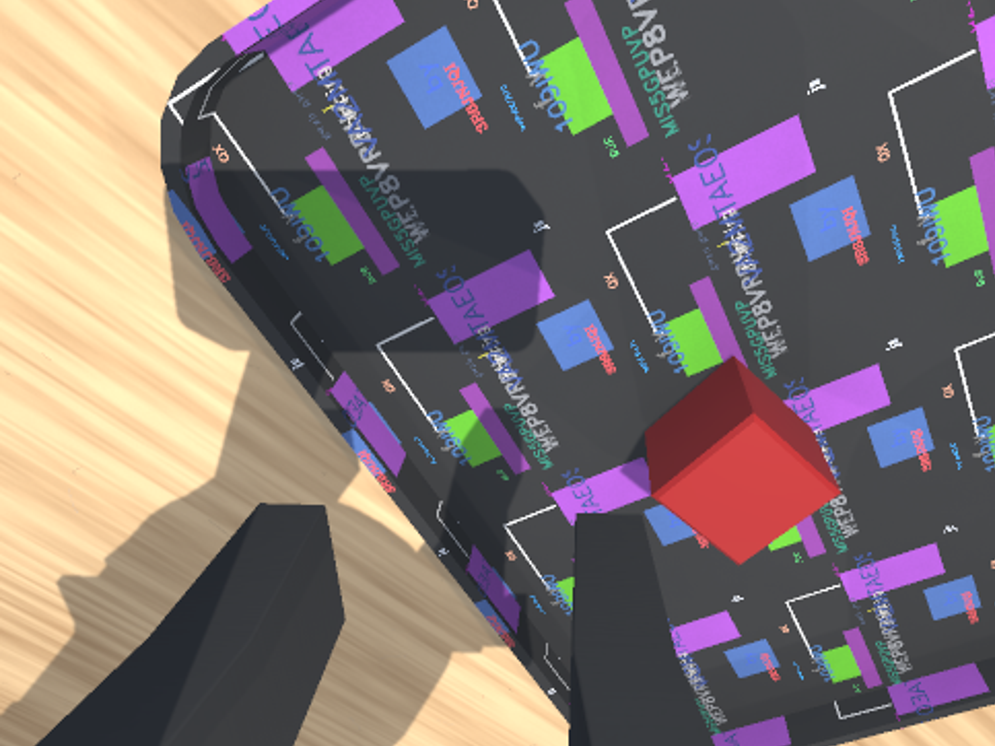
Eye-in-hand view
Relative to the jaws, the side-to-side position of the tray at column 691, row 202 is 4.5 cm right.
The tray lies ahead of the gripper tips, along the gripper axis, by 11.0 cm.
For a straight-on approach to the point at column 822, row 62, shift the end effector 7.2 cm right and 5.9 cm up.
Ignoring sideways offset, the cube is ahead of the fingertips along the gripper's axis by 7.7 cm.
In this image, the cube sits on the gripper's right.
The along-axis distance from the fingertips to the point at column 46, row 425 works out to 11.9 cm.
